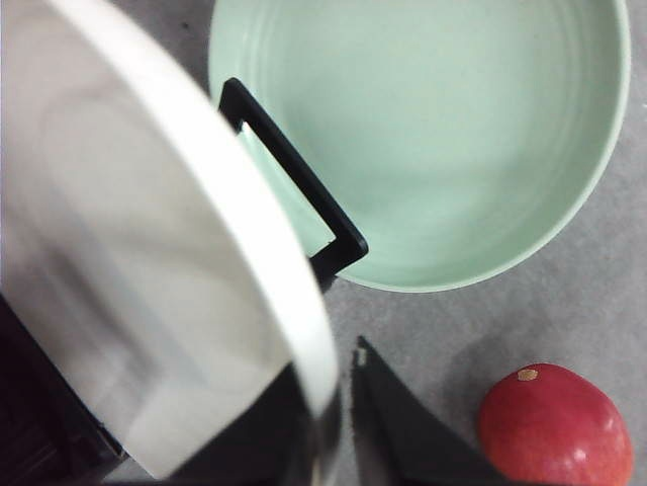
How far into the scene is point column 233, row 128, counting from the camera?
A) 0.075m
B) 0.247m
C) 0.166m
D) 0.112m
B
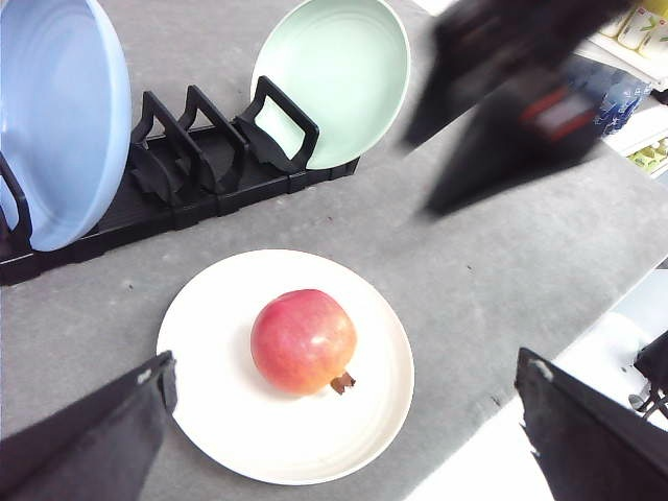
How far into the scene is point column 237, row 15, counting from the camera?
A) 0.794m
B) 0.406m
A
